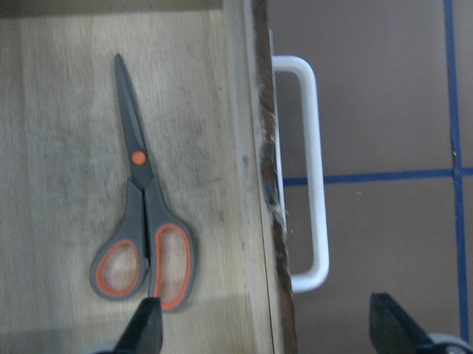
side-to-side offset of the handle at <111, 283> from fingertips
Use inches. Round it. left by 4 in
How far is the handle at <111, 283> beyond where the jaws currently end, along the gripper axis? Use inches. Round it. 4 in
